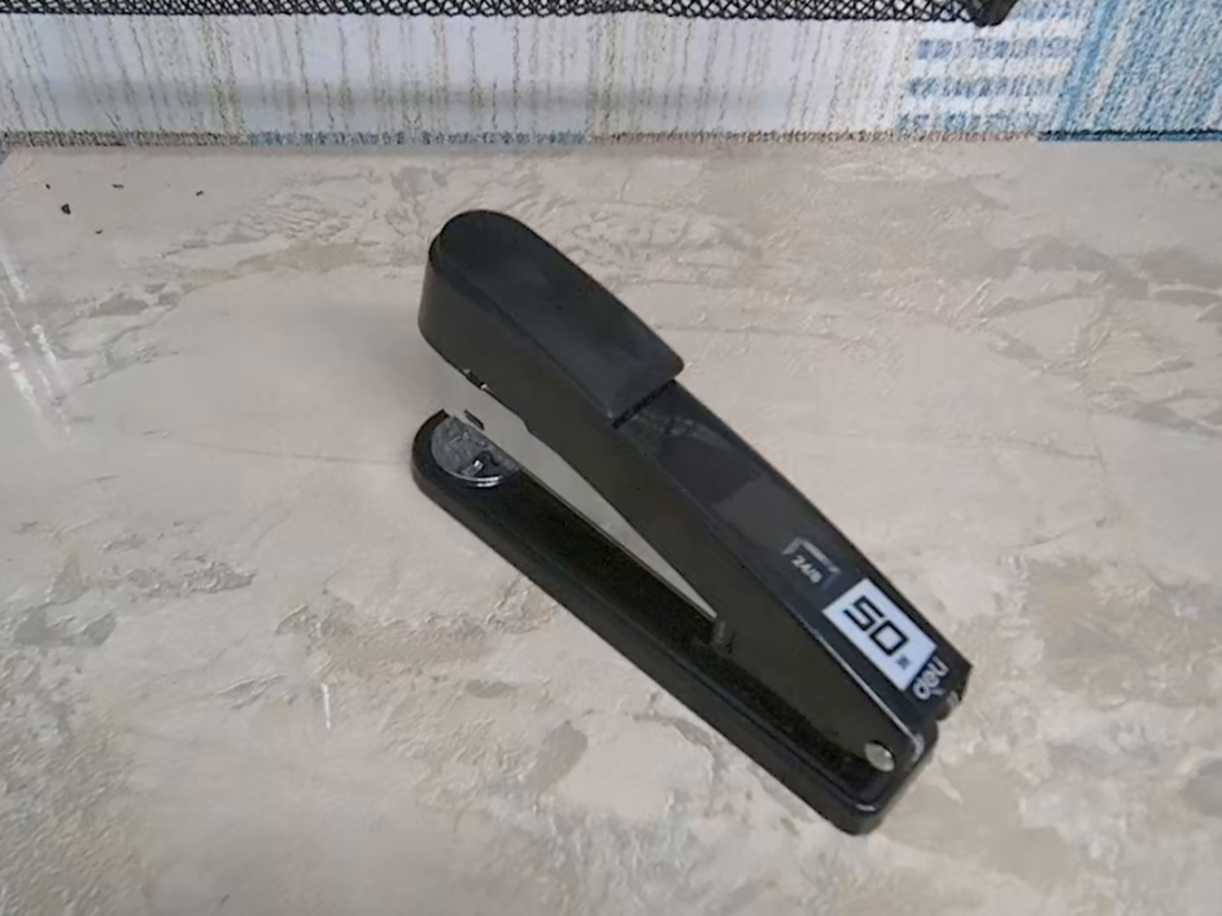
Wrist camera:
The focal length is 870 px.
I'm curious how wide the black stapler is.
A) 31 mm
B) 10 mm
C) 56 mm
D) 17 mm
C
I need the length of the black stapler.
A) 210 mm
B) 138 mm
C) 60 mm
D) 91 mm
B
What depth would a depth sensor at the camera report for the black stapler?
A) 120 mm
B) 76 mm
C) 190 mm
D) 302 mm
C
